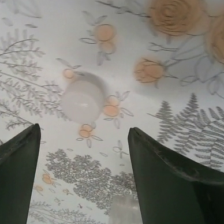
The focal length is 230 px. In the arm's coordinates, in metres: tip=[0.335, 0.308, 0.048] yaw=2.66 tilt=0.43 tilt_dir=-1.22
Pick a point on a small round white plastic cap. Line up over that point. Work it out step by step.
Small round white plastic cap: at (82, 100)
Spot straight below the gripper: (97, 103)
Error right in the picture ≈ -0.013 m
Error up in the picture ≈ 0.000 m
Picture right, in the arm's axes = (cos(yaw), sin(yaw)) = (cos(2.66), sin(2.66)) = (-0.886, 0.463)
Picture up, in the arm's axes = (-sin(yaw), cos(yaw)) = (-0.463, -0.886)
Move = error right * picture right + error up * picture up = -0.013 * (-0.886, 0.463) + 0.000 * (-0.463, -0.886) = (0.012, -0.006) m
New position = tip + move = (0.335, 0.308) + (0.012, -0.006) = (0.347, 0.302) m
Distance to move = sqrt(0.012^2 + (-0.006)^2) = 0.013 m
Lined up to begin with (within 0.02 m)? 0.013 < 0.02, so yes
